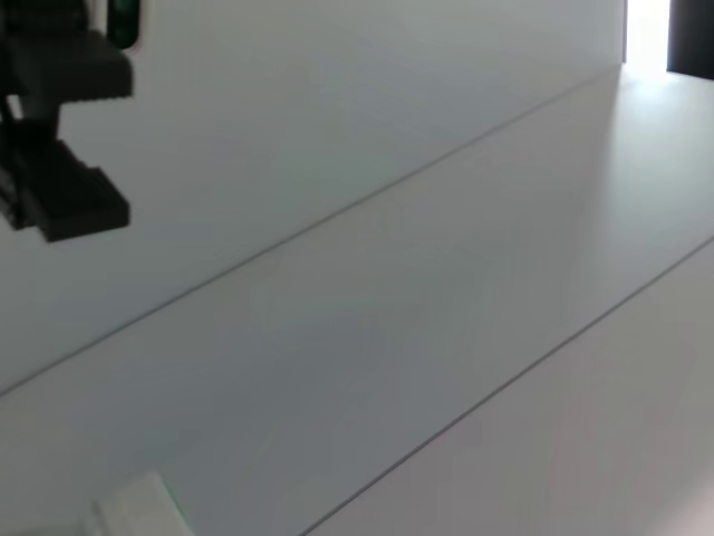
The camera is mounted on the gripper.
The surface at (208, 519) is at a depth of 563 mm.
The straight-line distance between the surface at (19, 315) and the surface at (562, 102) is 802 mm.
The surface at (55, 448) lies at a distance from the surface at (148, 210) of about 265 mm.
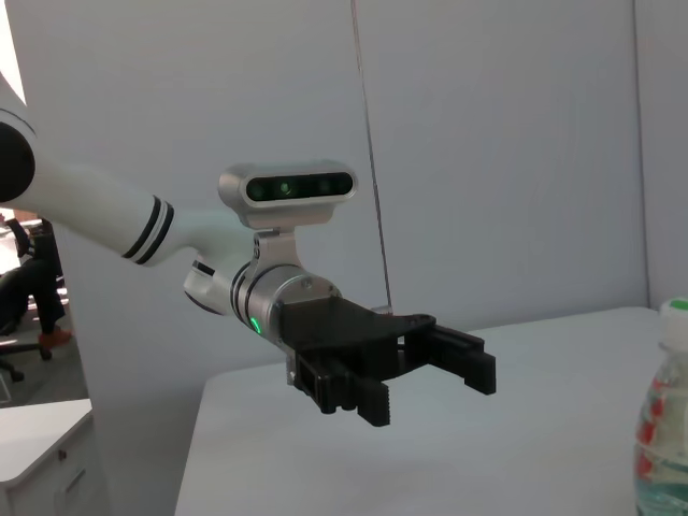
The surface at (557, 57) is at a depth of 831 mm.
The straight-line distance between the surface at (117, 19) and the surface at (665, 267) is 735 mm.
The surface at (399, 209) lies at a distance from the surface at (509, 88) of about 205 mm.
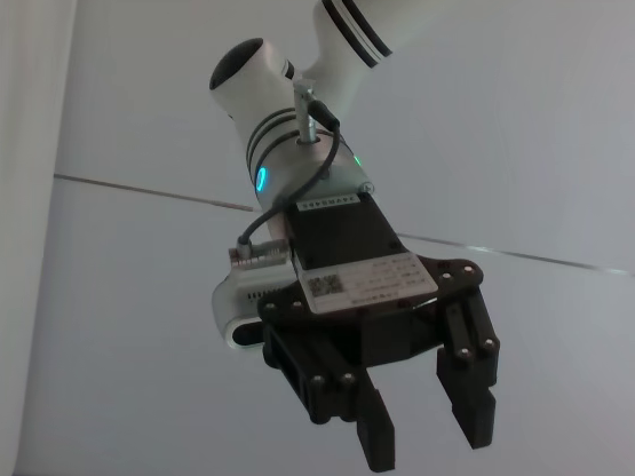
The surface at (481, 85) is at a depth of 769 mm.
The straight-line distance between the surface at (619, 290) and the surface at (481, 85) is 327 mm.
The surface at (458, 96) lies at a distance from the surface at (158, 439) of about 530 mm.
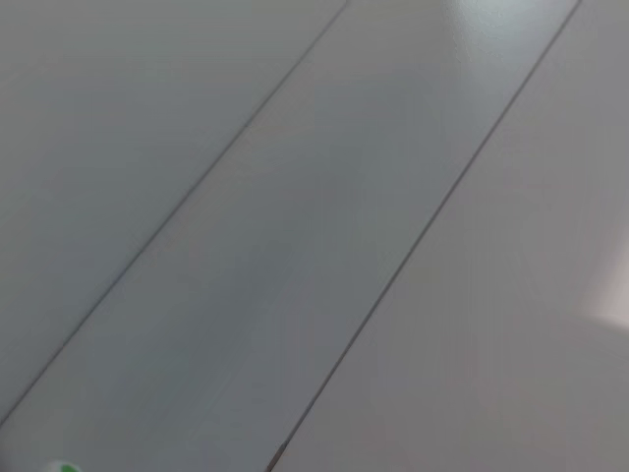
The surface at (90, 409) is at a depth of 664 mm.
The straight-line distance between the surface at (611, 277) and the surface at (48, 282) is 617 mm.
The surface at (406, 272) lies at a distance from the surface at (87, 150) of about 416 mm.
